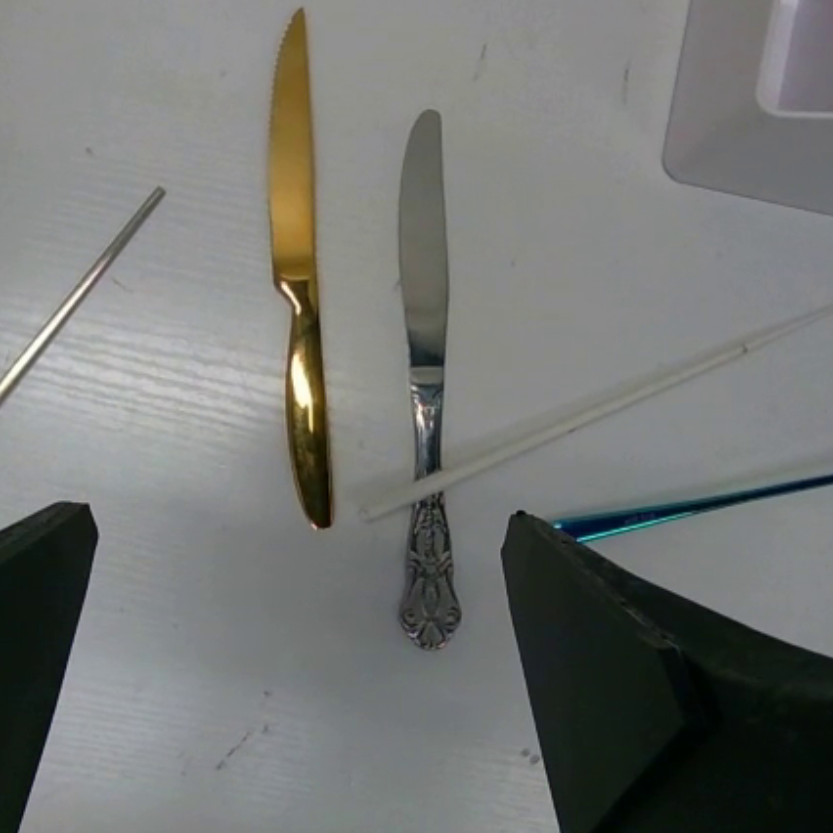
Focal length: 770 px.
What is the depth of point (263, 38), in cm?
32.3
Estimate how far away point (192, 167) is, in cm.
32.2
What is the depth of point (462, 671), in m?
0.331
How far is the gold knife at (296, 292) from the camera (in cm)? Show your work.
Physical size ≈ 20.4 cm
Edges: (283, 37), (309, 521)
Apparent size = sqrt((309 - 283)^2 + (521 - 37)^2) = 485 px
Depth = focal length * physical size / apparent size = 770 * 20.4 / 485 = 32.4 cm
